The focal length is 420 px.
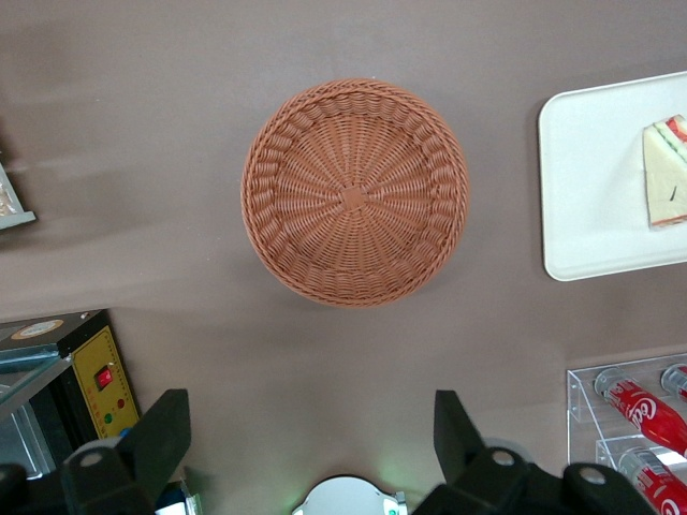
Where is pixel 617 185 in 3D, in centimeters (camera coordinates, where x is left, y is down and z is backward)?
(-38.5, -11.1, -58.6)

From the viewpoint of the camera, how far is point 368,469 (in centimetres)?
71.4

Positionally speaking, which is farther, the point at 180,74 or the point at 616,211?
the point at 616,211

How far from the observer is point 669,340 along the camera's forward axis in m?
0.66

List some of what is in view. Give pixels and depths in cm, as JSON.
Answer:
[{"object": "sandwich", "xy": [668, 172], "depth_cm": 57.8}, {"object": "cream tray", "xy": [590, 182], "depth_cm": 58.6}, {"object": "reddish-brown wicker basket", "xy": [356, 191], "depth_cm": 57.2}, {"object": "yellow panel", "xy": [96, 381], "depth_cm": 58.0}]

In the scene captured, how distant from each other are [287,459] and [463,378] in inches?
12.92

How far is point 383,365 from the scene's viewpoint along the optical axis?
0.66 meters

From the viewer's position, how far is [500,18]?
53.0 cm

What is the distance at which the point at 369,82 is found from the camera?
49.3 centimetres

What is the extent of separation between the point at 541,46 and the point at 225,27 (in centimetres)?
40.9

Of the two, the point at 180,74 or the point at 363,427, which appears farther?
the point at 363,427

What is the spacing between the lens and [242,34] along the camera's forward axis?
53.2 centimetres

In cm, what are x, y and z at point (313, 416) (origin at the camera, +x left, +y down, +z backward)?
(5.4, 25.4, -68.6)

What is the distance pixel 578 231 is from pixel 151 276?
63.1 centimetres

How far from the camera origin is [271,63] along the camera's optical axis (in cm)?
54.1

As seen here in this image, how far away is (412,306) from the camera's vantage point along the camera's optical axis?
0.63 m

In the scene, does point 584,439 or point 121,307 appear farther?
point 584,439

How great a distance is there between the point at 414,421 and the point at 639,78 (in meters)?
0.59
